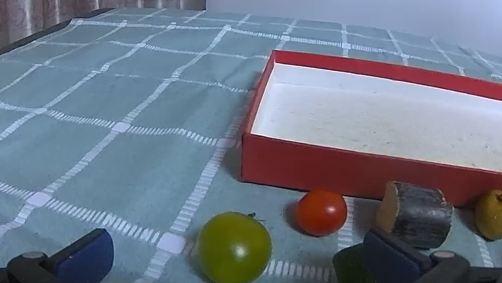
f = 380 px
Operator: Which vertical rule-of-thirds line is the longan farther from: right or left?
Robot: left
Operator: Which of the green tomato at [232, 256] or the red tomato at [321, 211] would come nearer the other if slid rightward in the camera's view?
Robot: the green tomato
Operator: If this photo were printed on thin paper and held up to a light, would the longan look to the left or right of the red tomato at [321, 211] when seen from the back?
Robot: left
